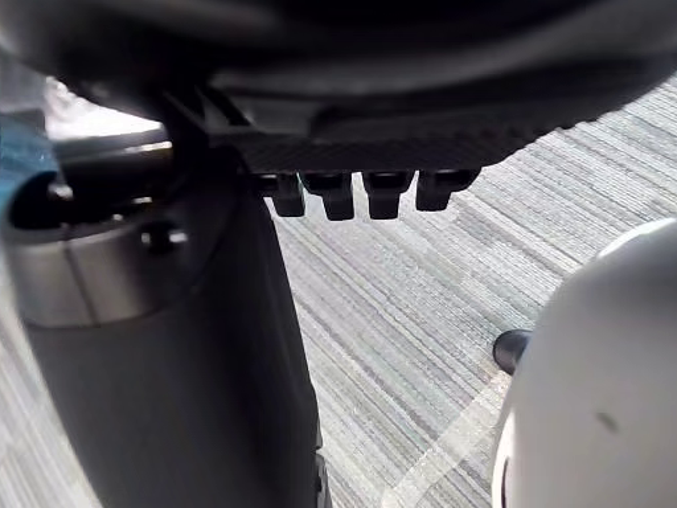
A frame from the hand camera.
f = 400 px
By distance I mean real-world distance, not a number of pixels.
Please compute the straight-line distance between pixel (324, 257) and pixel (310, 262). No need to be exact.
~0.03 metres

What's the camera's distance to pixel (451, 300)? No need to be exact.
0.57 metres or so.

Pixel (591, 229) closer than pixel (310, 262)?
yes

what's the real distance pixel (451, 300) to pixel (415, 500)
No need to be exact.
It comes to 0.28 metres.

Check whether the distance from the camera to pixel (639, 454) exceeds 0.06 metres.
yes

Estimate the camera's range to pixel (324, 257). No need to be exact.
Somewhere near 0.67 metres.

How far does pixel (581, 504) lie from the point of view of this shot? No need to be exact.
Close to 0.13 metres.

